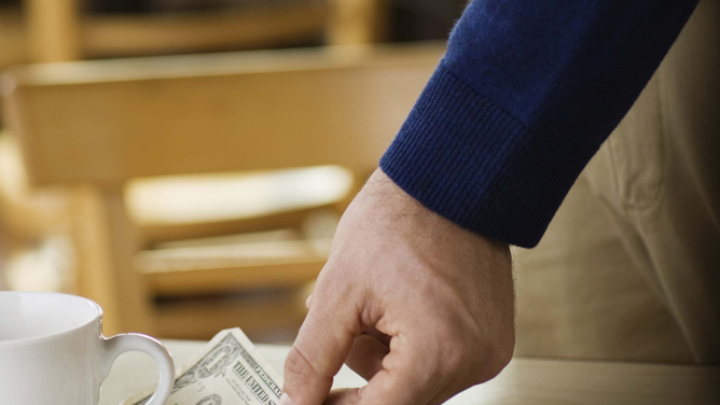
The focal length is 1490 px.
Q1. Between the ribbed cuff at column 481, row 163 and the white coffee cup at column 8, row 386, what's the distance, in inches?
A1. Roughly 9.0 in

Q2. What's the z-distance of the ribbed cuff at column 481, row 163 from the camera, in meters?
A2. Roughly 0.661 m

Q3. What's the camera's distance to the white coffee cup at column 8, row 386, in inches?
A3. Roughly 24.0 in

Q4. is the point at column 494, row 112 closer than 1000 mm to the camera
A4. Yes

